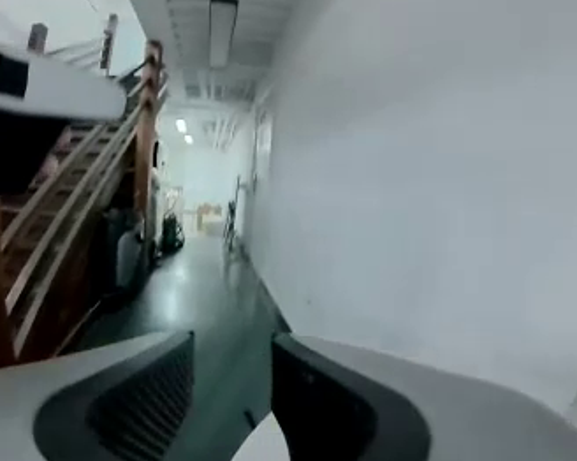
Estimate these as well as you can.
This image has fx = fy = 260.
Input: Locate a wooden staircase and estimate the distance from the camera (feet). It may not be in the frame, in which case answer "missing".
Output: (x=9, y=234), 1.8 feet
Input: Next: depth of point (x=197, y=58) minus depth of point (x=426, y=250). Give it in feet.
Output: 6.7 feet.
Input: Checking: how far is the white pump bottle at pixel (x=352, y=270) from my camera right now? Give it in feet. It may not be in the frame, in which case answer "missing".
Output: missing
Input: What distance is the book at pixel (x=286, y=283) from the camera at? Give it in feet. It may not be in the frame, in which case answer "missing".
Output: missing
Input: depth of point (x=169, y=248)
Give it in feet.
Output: 11.4 feet.
